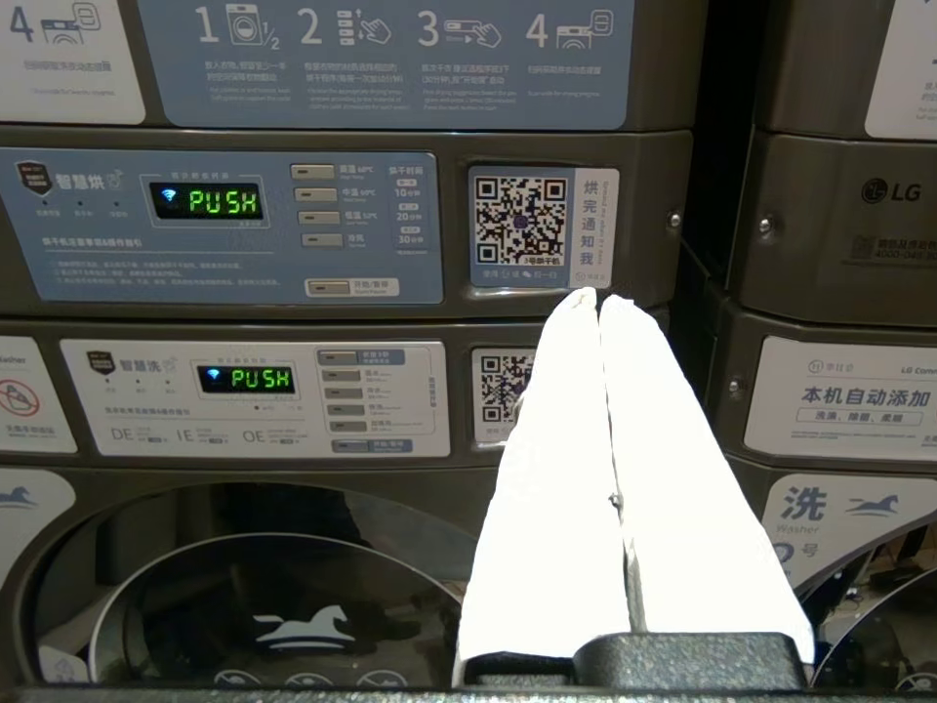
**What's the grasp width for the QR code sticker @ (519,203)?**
About 6.2 cm.

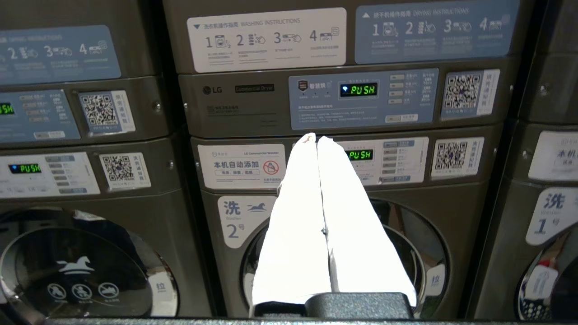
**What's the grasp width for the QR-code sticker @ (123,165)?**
About 9.4 cm.

